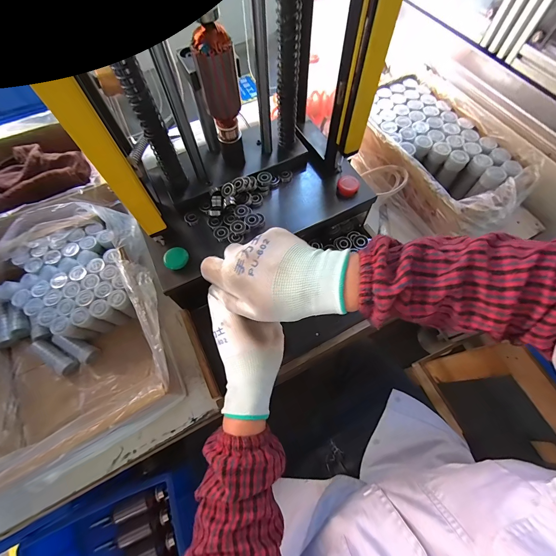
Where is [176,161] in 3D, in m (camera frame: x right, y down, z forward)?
(-0.160, -0.184, 0.437)

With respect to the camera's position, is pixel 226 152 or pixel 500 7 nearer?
pixel 226 152

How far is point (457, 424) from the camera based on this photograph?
92.8 cm

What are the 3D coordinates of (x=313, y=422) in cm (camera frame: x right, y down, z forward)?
(7.3, 29.3, 55.8)

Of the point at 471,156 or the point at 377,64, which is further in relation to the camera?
the point at 471,156

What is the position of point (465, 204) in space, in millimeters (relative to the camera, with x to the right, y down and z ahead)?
(327, -128, 480)

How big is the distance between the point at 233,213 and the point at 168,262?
5.18 inches

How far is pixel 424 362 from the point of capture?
1.010 meters

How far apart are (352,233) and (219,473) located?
17.89 inches

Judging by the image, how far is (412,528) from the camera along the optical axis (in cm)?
23.7

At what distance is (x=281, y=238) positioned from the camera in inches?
11.32

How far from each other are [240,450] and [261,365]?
8.6cm

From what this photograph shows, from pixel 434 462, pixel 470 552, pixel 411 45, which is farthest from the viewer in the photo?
pixel 411 45

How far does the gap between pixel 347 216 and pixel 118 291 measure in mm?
423

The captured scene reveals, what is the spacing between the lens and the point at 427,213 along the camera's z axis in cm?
53.5

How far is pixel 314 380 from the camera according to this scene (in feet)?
1.965

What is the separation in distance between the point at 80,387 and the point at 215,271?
0.379 m

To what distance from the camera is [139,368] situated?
48.2cm

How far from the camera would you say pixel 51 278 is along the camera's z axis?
465mm

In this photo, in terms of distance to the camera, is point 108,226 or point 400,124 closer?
point 108,226

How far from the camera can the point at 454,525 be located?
0.205 meters

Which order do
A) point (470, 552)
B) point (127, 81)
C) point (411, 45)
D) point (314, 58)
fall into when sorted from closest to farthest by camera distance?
point (470, 552) < point (127, 81) < point (314, 58) < point (411, 45)

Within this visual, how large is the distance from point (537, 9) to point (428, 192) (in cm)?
35.7
